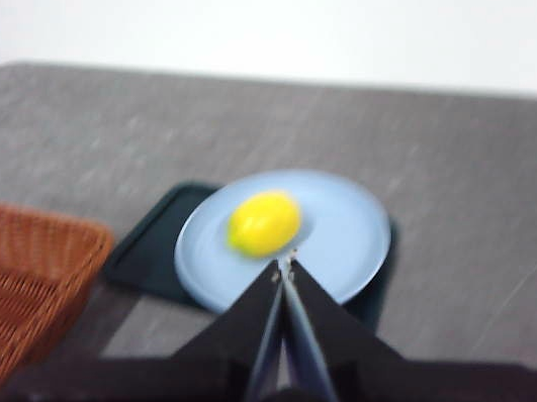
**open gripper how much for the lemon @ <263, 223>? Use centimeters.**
7.1

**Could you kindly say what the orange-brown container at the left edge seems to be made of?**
Woven material, like wicker

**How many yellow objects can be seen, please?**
There is one yellow object.

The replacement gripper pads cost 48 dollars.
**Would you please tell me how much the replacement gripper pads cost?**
48 dollars

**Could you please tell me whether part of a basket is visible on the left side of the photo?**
Yes, it is.

